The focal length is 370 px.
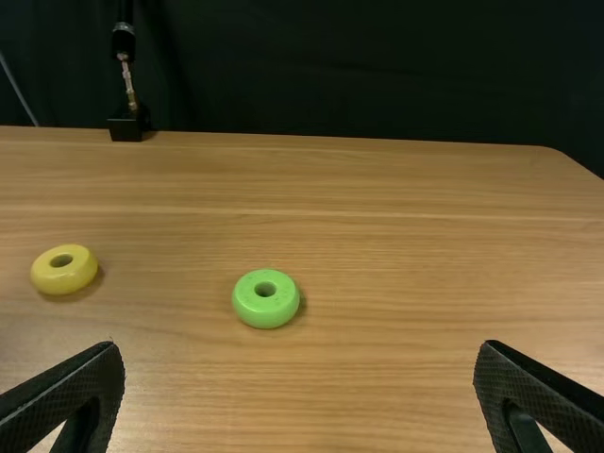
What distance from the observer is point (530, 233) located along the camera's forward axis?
1.324 ft

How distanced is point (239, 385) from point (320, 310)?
0.09 m

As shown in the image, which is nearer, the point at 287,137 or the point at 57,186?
the point at 57,186

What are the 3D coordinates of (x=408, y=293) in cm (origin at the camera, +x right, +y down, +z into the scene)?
(9.8, 5.7, 32.0)

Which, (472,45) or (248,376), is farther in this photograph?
(472,45)

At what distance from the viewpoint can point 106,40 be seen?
581 millimetres

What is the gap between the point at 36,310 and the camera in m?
0.28

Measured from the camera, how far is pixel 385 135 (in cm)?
67.2

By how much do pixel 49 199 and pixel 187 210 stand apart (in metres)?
0.16

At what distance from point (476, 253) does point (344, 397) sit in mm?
217

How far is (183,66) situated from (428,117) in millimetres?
438

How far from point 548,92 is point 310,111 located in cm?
40.6

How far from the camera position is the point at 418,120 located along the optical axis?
654mm

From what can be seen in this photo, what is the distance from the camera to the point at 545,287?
33.4 cm

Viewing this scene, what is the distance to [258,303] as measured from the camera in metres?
0.28

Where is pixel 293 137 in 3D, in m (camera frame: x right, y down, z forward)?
(-0.003, -0.146, 0.590)

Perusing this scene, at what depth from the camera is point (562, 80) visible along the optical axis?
0.61 metres

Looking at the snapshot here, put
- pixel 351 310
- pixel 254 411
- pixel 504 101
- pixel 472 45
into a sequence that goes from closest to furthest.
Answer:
pixel 254 411 < pixel 351 310 < pixel 472 45 < pixel 504 101

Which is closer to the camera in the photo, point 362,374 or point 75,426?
point 75,426

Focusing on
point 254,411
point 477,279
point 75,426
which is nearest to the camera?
point 75,426

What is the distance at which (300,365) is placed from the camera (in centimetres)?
25.7

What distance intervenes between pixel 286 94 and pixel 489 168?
350mm

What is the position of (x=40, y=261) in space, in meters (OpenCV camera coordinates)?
(-0.213, 0.028, 0.302)
